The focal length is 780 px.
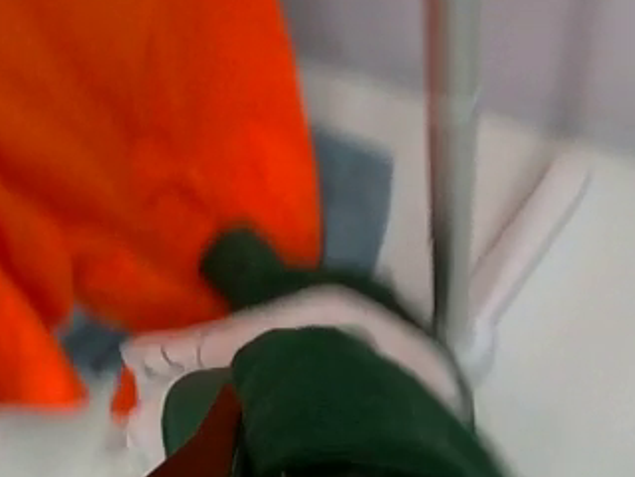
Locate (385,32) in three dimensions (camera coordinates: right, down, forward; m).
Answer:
(0.060, -0.181, 0.705)

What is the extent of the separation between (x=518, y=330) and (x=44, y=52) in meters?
0.370

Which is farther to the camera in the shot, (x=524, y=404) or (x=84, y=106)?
(x=524, y=404)

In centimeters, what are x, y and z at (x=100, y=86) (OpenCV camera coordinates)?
(-13.0, -9.0, 46.3)

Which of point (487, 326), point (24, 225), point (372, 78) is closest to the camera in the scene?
point (24, 225)

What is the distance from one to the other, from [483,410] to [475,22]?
29.7 centimetres

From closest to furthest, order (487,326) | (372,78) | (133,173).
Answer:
(133,173), (487,326), (372,78)

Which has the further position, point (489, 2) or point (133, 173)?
point (489, 2)

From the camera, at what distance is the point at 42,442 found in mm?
554

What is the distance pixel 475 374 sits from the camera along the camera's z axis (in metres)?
0.545

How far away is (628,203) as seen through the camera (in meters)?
0.623

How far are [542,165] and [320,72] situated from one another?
0.226m

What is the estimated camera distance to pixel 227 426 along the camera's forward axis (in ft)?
0.369

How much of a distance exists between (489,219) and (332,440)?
21.31 inches

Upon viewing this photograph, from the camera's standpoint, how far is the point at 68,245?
18.34 inches

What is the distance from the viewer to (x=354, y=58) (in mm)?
750

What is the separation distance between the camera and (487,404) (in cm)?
53.8

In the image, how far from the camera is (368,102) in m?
0.718

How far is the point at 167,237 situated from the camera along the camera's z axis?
525 millimetres

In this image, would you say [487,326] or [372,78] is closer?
[487,326]

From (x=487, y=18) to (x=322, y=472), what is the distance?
60.0cm

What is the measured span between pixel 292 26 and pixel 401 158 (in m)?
0.182

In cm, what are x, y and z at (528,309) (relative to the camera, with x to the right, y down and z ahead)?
(15.5, 5.2, 57.8)
